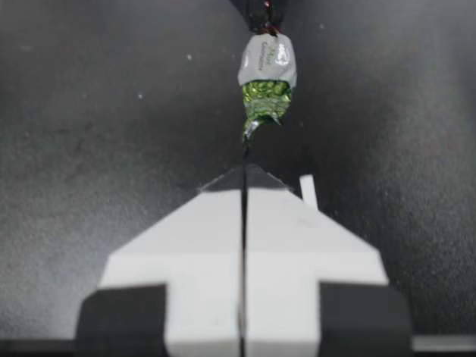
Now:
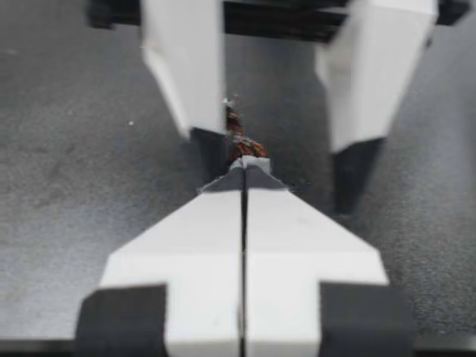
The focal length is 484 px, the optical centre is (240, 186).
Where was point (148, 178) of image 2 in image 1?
[162, 142]
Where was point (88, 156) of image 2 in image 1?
[105, 130]
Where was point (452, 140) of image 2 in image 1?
[443, 69]
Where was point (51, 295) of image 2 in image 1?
[87, 255]
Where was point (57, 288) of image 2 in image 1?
[91, 248]
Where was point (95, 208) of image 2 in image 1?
[116, 174]
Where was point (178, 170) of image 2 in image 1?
[188, 132]
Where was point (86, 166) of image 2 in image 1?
[104, 139]
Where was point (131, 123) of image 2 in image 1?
[140, 96]
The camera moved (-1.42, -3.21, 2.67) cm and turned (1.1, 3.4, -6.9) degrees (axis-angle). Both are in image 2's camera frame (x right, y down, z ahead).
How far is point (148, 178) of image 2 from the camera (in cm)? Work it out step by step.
In image 1: (162, 142)
Lens distortion: small
With the camera's turn undone = (162, 142) rotated by (-1.1, -3.4, 6.9) degrees = (138, 140)
Parallax in y = 140 − 178 = -38 px
Pixels from centre = 140 − 186 = -46 px
Depth = (focal length × move down − pixels from centre × move ahead) / parallax = (484 × (-3.21) − (-46) × 2.67) / (-38) = (-1553.64 − (-122.82)) / (-38) = -1430.82 / (-38) = 37.7 cm
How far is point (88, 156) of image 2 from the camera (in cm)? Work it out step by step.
In image 1: (105, 130)
Lens distortion: small
With the camera's turn undone = (105, 130) rotated by (-1.1, -3.4, 6.9) degrees = (81, 121)
Parallax in y = 121 − 156 = -35 px
Pixels from centre = 121 − 186 = -65 px
Depth = (focal length × move down − pixels from centre × move ahead) / parallax = (484 × (-3.21) − (-65) × 2.67) / (-35) = (-1553.64 − (-173.55)) / (-35) = -1380.09 / (-35) = 39.4 cm
